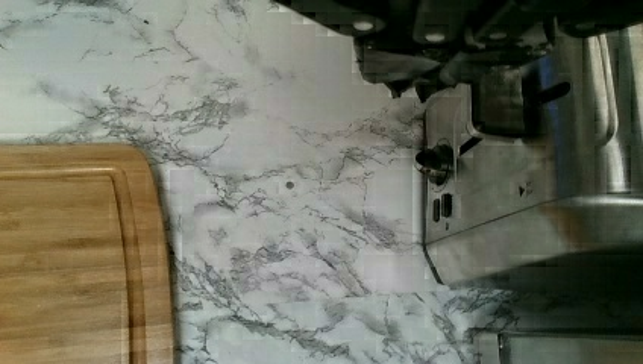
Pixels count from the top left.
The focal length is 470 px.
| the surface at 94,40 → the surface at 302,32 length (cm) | 16.4 |
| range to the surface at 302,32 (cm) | 40.1 |
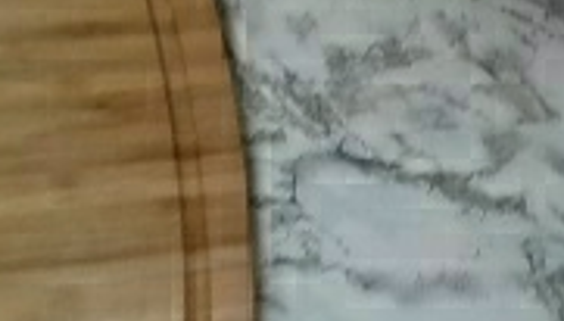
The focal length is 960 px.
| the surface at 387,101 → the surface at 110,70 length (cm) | 11.4 |
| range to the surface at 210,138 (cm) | 39.3 |
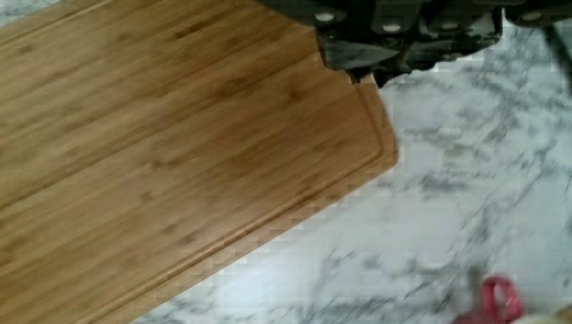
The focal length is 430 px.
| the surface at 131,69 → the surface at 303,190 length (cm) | 19.5 |
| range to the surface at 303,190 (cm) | 40.3 |
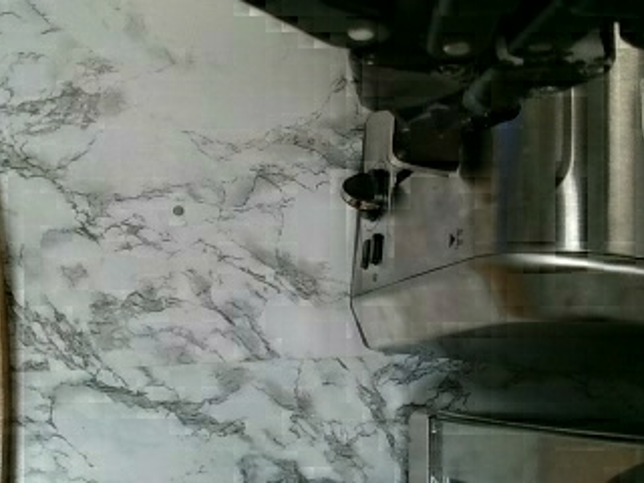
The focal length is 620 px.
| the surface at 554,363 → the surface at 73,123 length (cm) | 31.9 |
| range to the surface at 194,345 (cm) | 34.3 |
